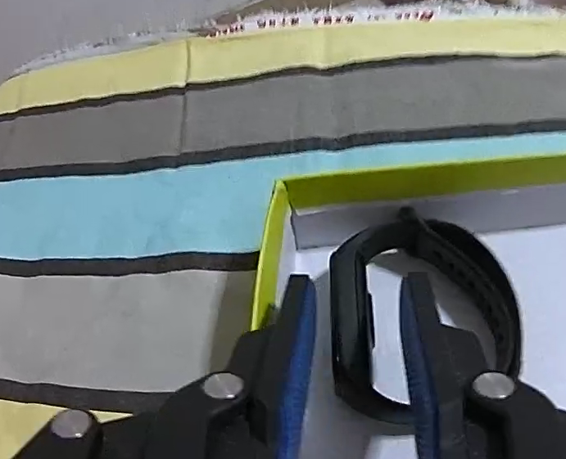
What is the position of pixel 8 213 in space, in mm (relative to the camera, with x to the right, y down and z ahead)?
(-124, -3, 204)

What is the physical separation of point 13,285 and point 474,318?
0.551ft

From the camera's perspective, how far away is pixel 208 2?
3.567ft

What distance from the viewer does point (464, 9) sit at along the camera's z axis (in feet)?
0.812

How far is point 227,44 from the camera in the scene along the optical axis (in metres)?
0.255

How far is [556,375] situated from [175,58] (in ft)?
0.756

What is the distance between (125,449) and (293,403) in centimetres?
3.1

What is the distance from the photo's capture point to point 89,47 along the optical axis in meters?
0.279

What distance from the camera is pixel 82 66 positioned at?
0.267 meters

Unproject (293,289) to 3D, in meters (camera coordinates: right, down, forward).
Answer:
(0.002, 0.014, 0.115)

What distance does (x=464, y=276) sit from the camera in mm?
144

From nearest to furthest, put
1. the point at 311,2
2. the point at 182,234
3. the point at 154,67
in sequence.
the point at 182,234 → the point at 154,67 → the point at 311,2

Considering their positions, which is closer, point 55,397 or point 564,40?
point 55,397

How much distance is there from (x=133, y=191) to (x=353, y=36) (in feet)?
0.447

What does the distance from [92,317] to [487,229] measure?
139 mm

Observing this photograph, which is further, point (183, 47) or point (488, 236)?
point (183, 47)

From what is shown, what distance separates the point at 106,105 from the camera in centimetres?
24.1

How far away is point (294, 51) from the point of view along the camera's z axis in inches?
9.57

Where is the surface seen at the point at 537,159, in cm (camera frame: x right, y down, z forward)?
(7.9, -2.1, 14.2)

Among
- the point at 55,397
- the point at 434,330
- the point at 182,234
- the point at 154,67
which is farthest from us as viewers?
the point at 154,67

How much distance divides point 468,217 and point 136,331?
0.116 meters

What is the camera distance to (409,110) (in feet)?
0.676

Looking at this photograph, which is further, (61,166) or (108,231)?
(61,166)
